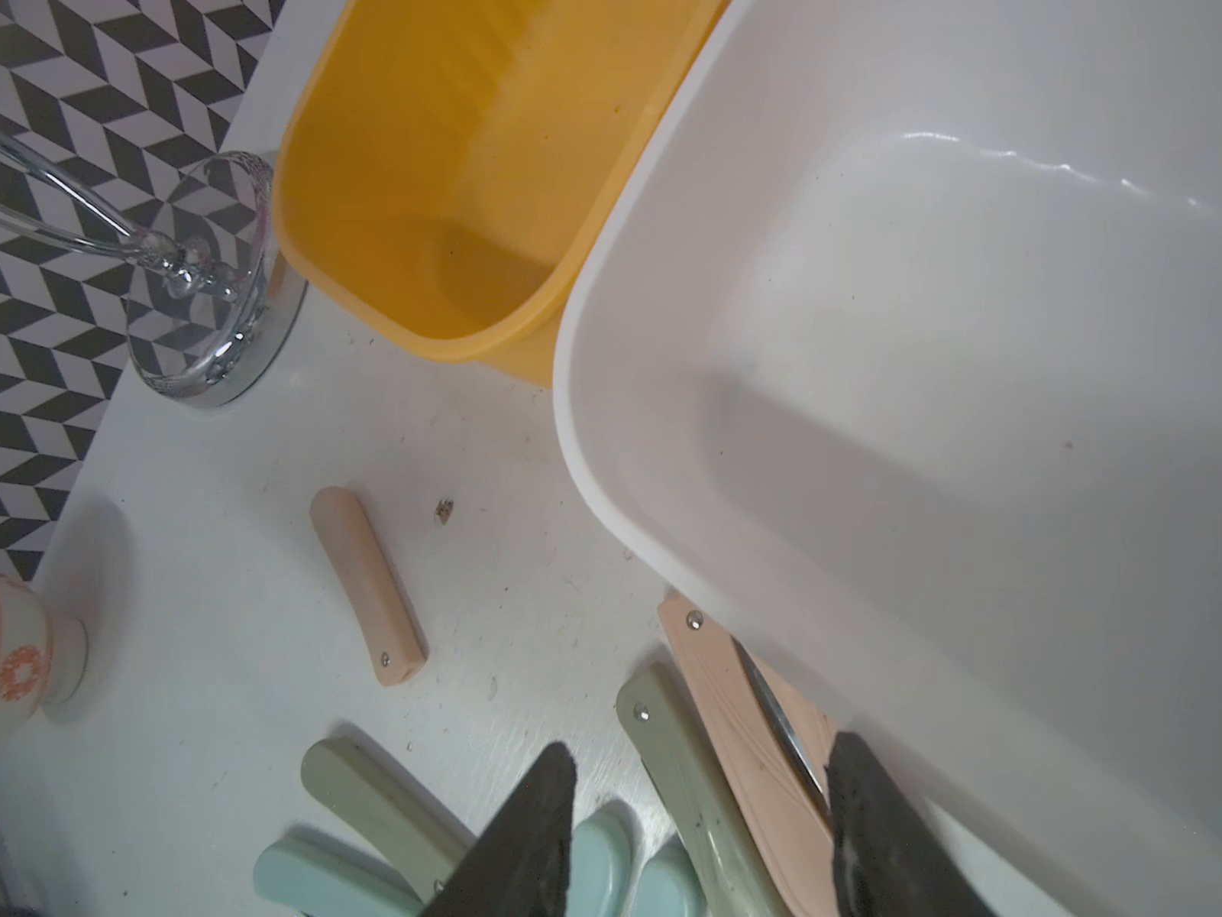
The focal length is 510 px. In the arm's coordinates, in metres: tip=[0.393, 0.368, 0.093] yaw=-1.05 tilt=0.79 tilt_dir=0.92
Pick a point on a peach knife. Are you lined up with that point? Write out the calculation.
Peach knife: at (739, 690)
Spot straight below the gripper: (747, 704)
Gap right in the image ≈ -0.002 m
Gap up in the image ≈ 0.004 m
Image right, in the arm's axes = (cos(yaw), sin(yaw)) = (cos(-1.05), sin(-1.05)) = (0.498, -0.867)
Image up, in the arm's axes = (-sin(yaw), cos(yaw)) = (0.867, 0.498)
Move = gap right × image right + gap up × image up = -0.002 × (0.498, -0.867) + 0.004 × (0.867, 0.498) = (0.002, 0.004) m
New position = tip + move = (0.393, 0.368) + (0.002, 0.004) = (0.395, 0.372) m
Length of the move = √(0.002² + 0.004²) = 0.004 m
Lined up (within 0.02 m)? 0.004 < 0.02, so yes
